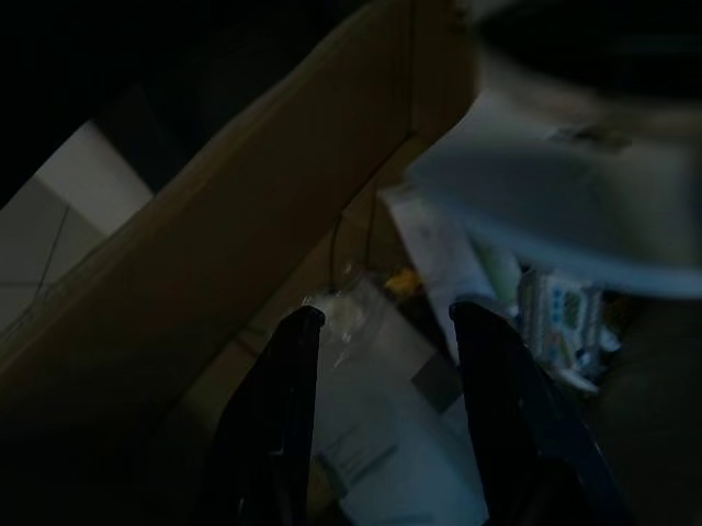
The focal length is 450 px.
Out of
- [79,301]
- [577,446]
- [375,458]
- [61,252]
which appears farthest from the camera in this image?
[61,252]

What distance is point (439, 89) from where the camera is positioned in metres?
0.40

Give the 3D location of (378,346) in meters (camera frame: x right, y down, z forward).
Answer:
(0.018, 0.065, 0.343)

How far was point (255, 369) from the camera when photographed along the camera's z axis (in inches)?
3.32

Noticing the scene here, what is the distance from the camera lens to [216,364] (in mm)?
371

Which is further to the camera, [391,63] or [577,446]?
[391,63]

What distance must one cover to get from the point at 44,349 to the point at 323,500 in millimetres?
201

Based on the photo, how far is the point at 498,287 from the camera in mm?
347

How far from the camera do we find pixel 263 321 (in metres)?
0.38

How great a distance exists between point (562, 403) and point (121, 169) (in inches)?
24.51

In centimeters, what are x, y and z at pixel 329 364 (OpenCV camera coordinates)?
(-1.9, 7.8, 34.3)

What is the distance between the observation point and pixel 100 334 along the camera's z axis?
0.838 feet

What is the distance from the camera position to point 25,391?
0.763 ft

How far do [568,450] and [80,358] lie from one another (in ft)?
0.87

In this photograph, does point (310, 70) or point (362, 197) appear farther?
point (362, 197)

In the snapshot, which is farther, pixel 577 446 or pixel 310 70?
pixel 310 70

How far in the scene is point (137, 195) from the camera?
0.63 metres

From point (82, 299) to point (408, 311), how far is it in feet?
0.70

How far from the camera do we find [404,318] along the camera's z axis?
34.6 centimetres

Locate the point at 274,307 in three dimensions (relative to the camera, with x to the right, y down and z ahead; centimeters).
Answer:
(-6.9, 4.0, 38.8)

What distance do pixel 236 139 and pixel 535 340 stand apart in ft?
0.82

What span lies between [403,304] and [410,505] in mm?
139

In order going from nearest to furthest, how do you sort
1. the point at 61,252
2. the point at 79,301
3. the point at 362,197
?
the point at 79,301 → the point at 362,197 → the point at 61,252
